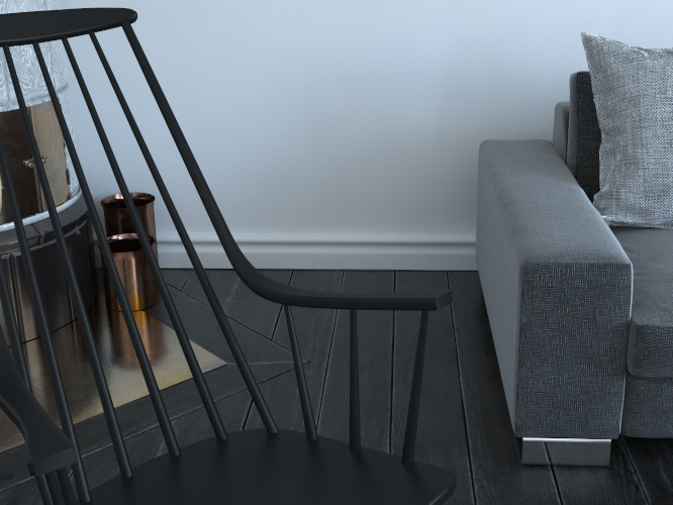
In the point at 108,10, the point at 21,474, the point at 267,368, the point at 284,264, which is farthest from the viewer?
the point at 284,264

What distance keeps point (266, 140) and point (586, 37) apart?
3.61 ft

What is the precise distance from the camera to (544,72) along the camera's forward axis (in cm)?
277

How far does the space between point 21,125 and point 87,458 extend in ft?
3.13

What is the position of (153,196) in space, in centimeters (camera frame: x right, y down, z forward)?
(-61, -19, 293)

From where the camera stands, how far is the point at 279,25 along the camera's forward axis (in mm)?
2774

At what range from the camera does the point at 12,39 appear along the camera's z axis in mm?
1413

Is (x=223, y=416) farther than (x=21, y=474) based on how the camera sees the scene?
Yes

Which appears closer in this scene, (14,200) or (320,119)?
(14,200)

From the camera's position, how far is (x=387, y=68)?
280cm

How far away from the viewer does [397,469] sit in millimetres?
1301

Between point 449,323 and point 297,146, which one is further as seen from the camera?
point 297,146

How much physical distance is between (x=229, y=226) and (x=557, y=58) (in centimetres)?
121

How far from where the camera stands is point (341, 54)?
279 cm

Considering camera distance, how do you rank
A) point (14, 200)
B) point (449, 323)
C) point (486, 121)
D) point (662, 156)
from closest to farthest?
point (14, 200)
point (662, 156)
point (449, 323)
point (486, 121)

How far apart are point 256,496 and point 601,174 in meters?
1.36

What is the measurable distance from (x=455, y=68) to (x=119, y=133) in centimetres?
112

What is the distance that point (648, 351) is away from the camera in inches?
70.6

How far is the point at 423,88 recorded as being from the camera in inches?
111

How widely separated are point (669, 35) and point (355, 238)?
118 cm

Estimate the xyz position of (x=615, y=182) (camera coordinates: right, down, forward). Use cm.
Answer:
(69, -17, 220)

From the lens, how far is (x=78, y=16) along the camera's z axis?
147 centimetres

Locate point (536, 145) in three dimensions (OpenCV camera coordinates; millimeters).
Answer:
(587, -314, 2604)
